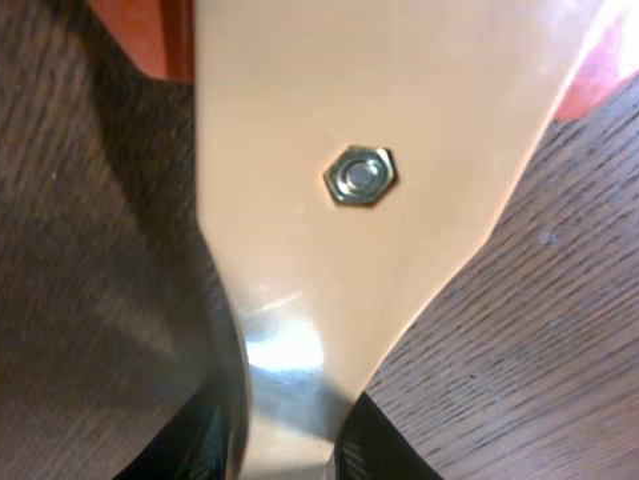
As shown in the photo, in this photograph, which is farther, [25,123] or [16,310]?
[16,310]

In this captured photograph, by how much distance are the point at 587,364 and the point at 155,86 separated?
0.341ft

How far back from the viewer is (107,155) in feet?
0.190

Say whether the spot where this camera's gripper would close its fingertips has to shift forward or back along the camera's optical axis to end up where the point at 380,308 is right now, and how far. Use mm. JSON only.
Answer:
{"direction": "back", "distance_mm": 29}

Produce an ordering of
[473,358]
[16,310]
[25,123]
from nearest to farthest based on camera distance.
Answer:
[25,123] → [16,310] → [473,358]

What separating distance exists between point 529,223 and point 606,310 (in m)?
0.031

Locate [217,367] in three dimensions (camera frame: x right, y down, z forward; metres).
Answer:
(-0.022, 0.027, 0.090)

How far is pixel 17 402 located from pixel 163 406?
33mm

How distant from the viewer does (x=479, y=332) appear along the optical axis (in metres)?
0.090

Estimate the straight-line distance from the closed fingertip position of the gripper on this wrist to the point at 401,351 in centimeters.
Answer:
2.9

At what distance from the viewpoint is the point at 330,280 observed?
62 millimetres

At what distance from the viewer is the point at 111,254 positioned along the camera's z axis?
0.225ft

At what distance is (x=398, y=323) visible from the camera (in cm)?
6.7

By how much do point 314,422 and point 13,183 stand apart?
6.3 cm

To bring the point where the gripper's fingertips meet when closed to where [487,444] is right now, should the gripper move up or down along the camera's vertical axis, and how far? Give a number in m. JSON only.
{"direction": "down", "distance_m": 0.021}

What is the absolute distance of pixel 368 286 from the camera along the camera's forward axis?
6.3 centimetres

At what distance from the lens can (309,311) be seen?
0.065m

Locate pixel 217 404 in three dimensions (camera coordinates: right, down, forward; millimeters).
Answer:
(-19, 31, 79)

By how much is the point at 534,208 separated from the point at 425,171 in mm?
27

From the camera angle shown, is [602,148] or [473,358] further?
[473,358]

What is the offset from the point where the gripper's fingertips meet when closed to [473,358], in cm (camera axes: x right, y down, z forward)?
(4.2, -0.9, 0.1)

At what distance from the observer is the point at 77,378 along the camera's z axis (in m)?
0.088

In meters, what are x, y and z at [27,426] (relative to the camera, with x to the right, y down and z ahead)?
(-0.071, 0.046, 0.099)

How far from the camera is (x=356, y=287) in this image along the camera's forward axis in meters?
0.063

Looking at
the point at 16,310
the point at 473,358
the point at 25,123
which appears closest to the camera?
the point at 25,123

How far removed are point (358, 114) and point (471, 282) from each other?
4.4 cm

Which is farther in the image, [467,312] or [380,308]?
[467,312]
